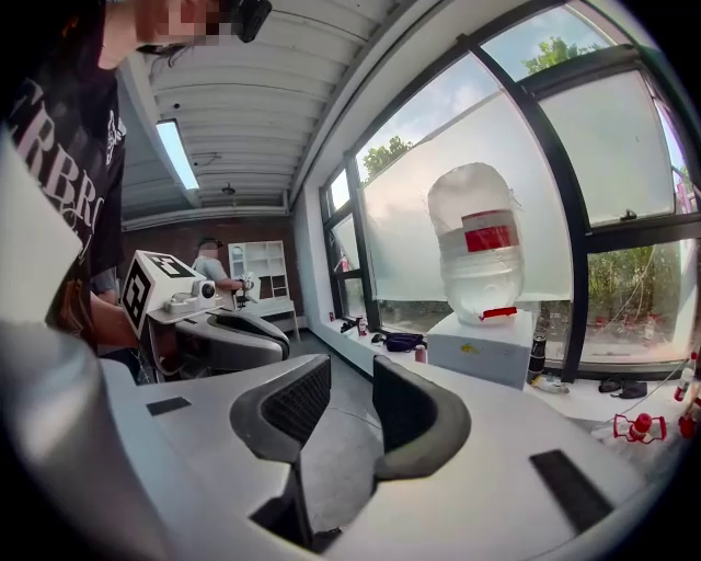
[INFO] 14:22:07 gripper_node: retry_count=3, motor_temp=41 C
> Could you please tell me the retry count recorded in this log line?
The recorded retry count is 3.
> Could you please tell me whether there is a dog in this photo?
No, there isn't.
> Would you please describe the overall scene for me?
This is a wide, fisheye view of an indoor room with a ribbed white ceiling and large dark-framed windows along the right side. A gripper with two dark jaws fills the foreground, and a person in a black printed shirt stands at the left. Farther back, another person is near a white shelving unit, and various items sit along the window ledge.
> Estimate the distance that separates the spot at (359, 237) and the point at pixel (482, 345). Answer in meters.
1.63
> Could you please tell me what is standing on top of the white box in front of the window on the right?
It is a large, clear plastic water bottle with a red label.
